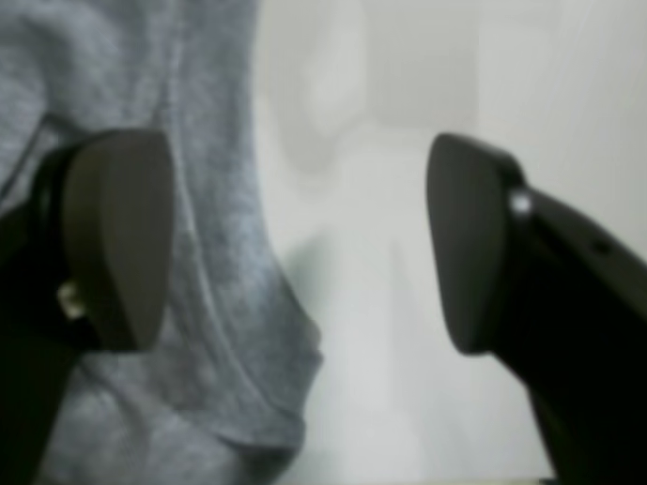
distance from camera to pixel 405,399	0.176 metres
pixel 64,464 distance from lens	0.168 metres
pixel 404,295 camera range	0.166 metres
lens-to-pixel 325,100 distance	0.149 metres
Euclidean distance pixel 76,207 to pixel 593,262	0.071 metres
